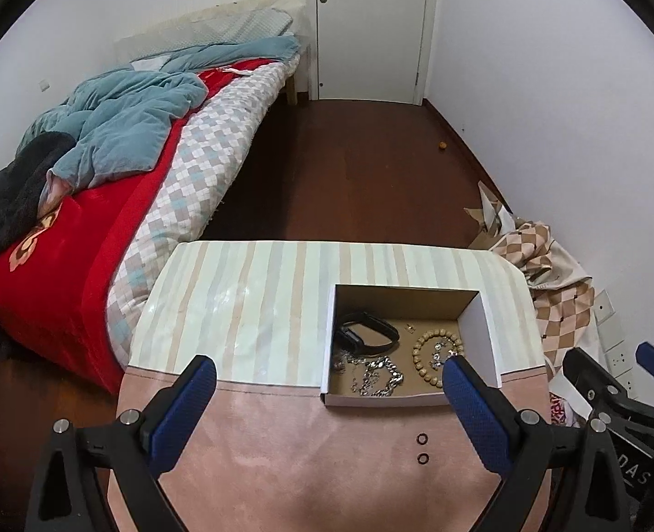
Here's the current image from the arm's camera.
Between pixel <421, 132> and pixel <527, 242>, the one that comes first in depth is pixel <527, 242>.
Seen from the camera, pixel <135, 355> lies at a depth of 12.1 inches.
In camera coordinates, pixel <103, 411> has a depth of 23.2 inches.
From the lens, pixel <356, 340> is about 11.8 inches away.
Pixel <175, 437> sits 2.6 inches from the camera.
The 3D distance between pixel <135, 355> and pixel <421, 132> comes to 74.7 inches.
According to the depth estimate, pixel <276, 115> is 70.3 inches from the camera.
